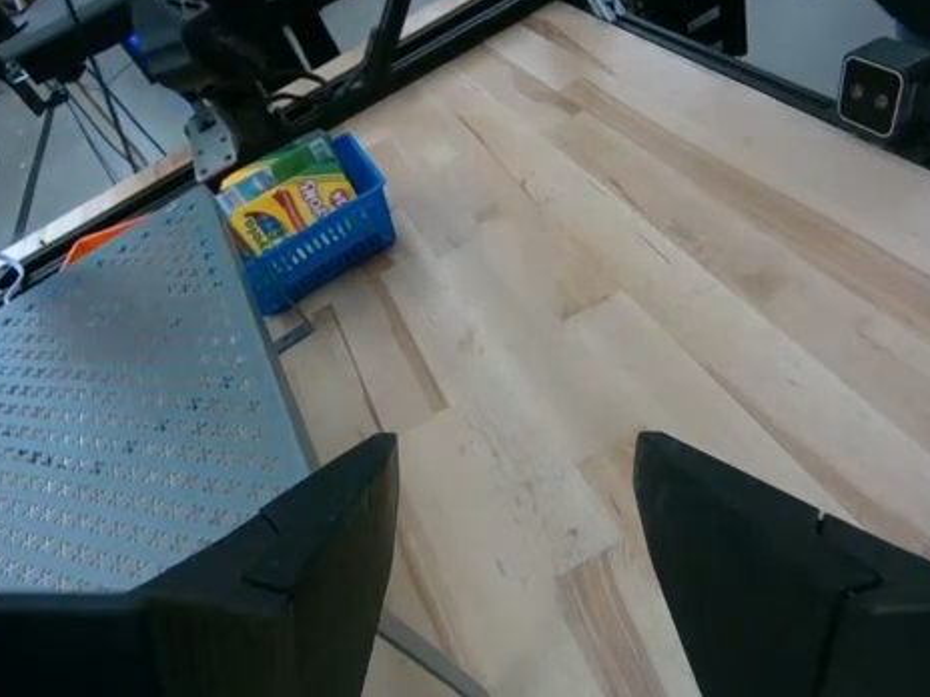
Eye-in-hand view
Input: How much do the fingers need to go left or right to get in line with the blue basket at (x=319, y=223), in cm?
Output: 11.6 to the left
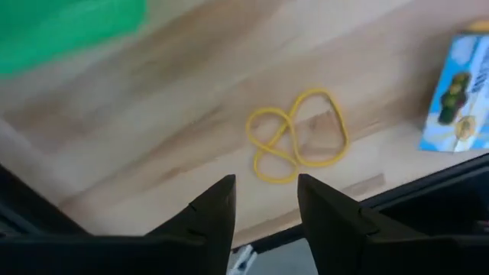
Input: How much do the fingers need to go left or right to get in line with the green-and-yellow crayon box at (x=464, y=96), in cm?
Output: 11.4 to the right
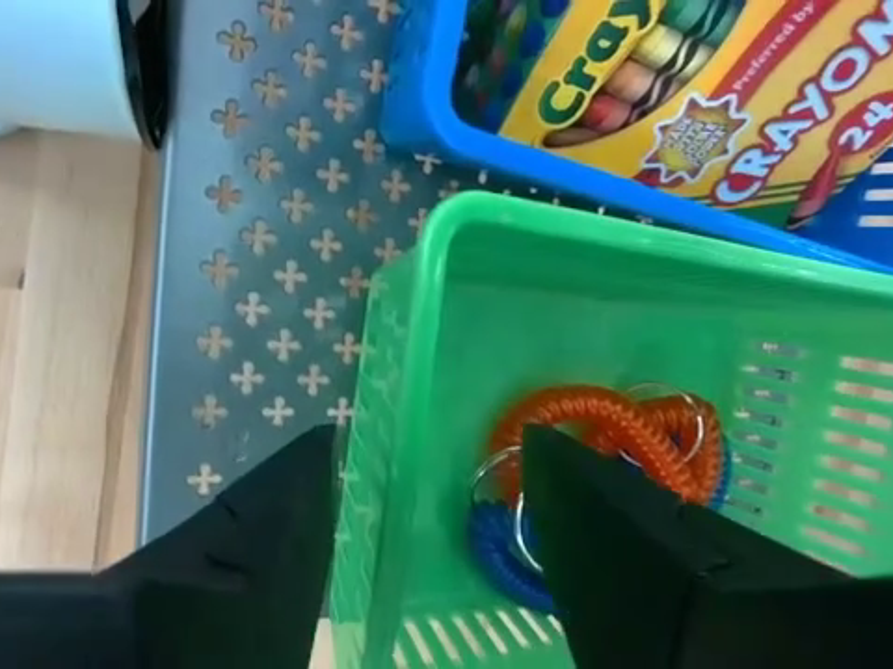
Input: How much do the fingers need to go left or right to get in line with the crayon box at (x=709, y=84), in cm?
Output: 5.8 to the right
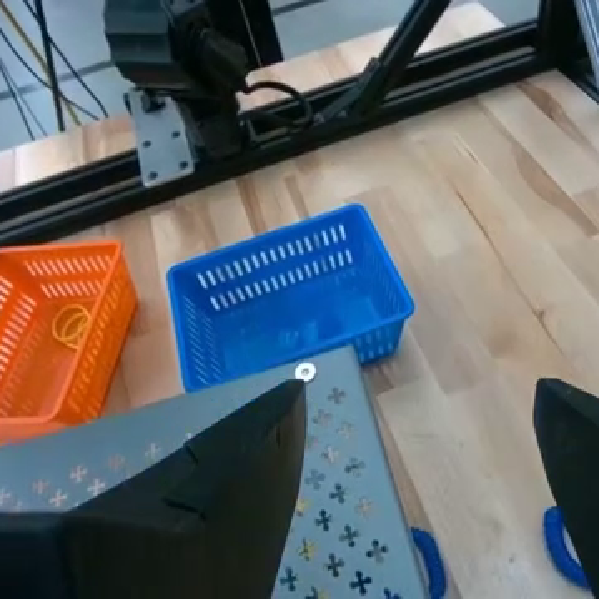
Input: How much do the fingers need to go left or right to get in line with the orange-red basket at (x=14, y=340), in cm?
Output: 30.2 to the left
